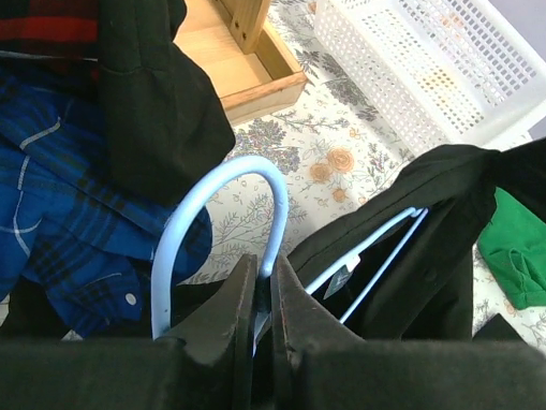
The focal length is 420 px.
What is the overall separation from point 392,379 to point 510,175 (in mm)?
307

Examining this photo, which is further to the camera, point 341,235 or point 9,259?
point 9,259

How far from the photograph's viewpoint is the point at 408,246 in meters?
0.303

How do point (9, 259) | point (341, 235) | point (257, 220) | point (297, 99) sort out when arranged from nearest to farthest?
point (341, 235) < point (9, 259) < point (257, 220) < point (297, 99)

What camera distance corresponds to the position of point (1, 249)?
317 millimetres

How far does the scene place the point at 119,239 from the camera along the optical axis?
33.6cm

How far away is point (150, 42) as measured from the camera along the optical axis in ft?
0.637

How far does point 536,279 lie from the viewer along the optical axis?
55.4 centimetres

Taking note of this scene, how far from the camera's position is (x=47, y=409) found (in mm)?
31

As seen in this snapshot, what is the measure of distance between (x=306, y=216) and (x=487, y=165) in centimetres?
25.4

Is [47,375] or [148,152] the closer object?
[47,375]

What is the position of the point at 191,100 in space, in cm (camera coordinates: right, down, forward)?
(-6.6, -8.5, 33.9)

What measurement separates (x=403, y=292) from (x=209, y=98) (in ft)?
0.782

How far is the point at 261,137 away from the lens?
0.553 m

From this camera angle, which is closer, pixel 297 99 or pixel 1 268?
pixel 1 268

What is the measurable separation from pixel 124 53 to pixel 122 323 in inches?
11.49

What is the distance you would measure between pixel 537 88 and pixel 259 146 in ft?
1.427

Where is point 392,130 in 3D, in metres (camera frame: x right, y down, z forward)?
(0.178, -0.111, 0.624)

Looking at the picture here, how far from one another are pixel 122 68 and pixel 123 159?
0.065 meters

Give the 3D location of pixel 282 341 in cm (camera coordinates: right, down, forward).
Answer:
(0.2, 2.4, 7.4)

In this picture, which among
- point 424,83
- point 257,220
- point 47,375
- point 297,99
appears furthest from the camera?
point 424,83

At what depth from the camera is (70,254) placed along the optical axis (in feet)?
1.129

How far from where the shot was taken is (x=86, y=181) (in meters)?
0.310
